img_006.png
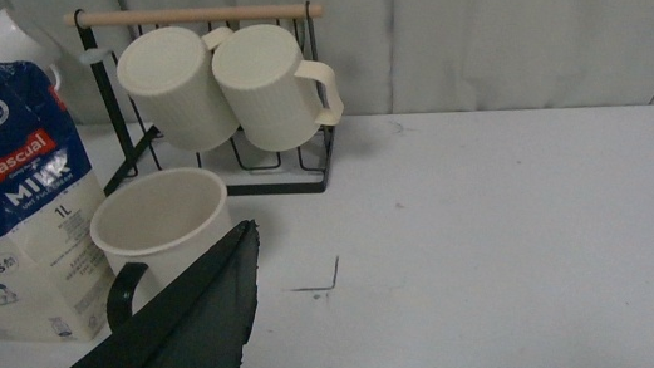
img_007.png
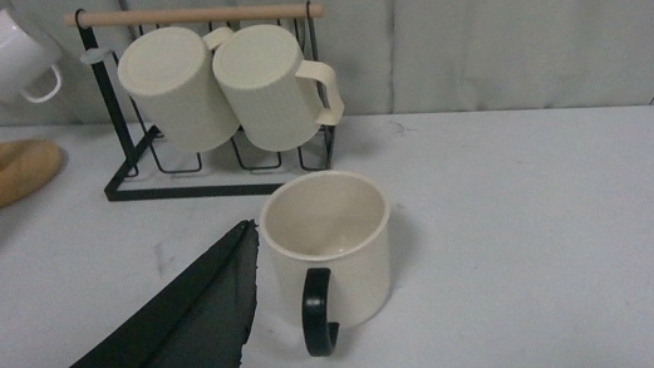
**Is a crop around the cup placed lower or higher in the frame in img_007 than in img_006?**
lower

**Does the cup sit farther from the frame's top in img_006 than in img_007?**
no

